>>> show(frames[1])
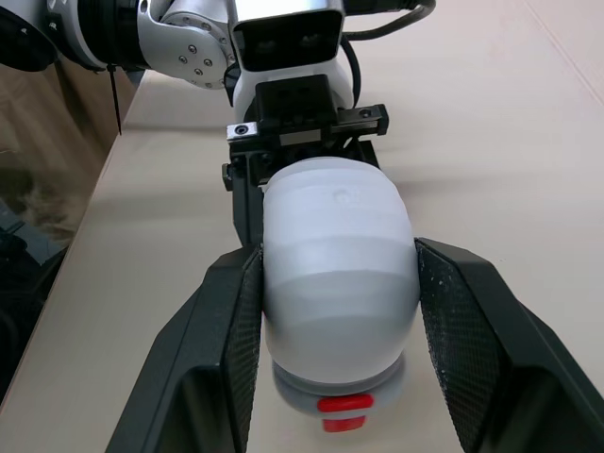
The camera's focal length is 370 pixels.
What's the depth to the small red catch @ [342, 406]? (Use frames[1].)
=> Roughly 9.9 centimeters.
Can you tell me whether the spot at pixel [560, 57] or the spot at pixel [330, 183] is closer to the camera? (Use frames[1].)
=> The spot at pixel [330, 183].
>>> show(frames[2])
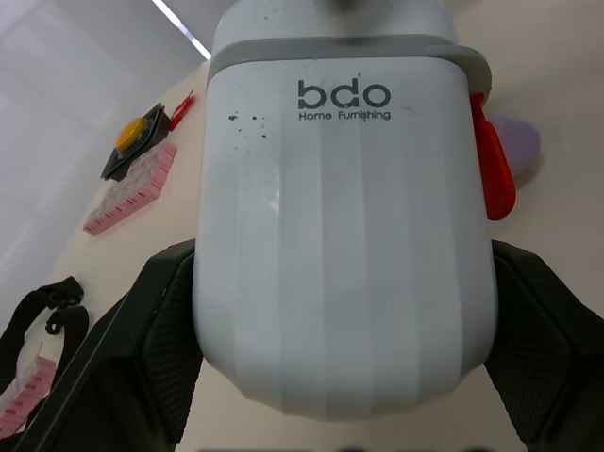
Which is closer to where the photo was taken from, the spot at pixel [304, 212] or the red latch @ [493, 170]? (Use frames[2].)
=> The spot at pixel [304, 212] sits closer.
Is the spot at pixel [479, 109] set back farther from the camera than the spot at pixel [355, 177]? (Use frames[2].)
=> yes
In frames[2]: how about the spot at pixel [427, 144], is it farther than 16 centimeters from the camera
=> no
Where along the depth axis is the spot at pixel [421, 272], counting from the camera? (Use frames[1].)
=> Estimated at 9.4 centimeters.
